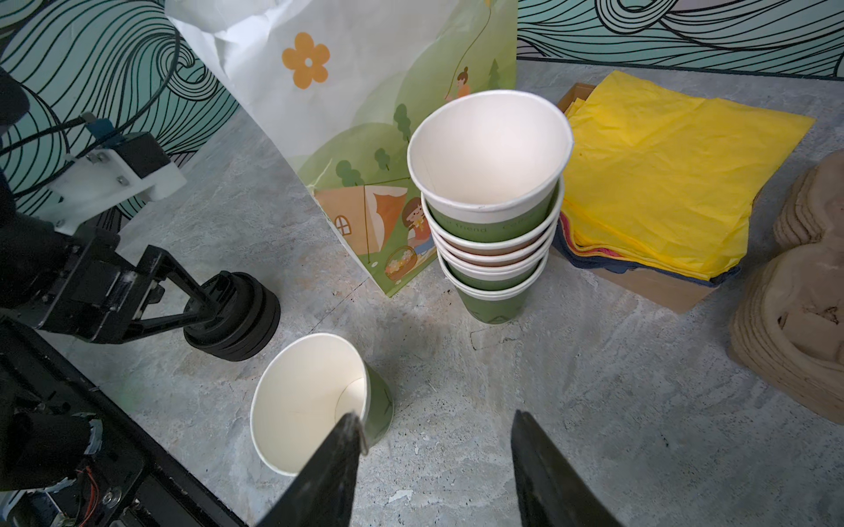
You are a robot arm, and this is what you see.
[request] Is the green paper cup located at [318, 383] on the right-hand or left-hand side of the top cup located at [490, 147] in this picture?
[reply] left
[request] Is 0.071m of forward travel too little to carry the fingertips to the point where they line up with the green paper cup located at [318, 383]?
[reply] yes
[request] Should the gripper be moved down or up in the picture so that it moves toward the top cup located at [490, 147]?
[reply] up
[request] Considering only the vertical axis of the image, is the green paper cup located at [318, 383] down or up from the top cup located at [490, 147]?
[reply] down
